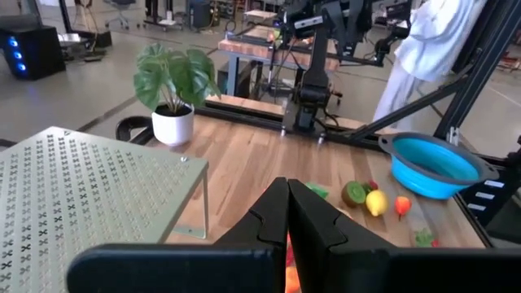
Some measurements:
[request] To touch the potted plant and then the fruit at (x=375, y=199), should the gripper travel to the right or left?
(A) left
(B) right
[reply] B
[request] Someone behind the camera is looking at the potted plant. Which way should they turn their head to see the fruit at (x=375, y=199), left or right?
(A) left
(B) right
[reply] B
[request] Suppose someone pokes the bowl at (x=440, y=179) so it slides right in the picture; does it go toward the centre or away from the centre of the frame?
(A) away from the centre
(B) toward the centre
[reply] A
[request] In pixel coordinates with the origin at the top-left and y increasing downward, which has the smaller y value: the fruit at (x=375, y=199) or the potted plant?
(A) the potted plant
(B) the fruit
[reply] A
